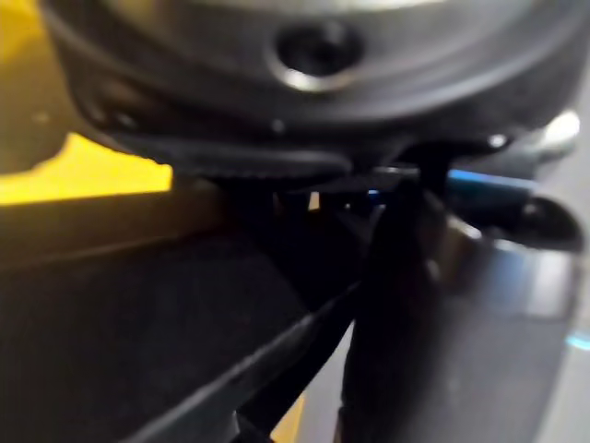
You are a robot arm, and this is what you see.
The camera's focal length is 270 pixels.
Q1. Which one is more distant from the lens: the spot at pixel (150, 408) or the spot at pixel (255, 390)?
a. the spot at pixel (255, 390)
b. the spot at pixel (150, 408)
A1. a

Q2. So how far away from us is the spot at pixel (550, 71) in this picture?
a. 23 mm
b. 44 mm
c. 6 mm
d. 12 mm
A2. b

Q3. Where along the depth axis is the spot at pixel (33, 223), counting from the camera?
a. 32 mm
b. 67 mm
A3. b

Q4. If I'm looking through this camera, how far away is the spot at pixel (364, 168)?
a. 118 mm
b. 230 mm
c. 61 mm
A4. c

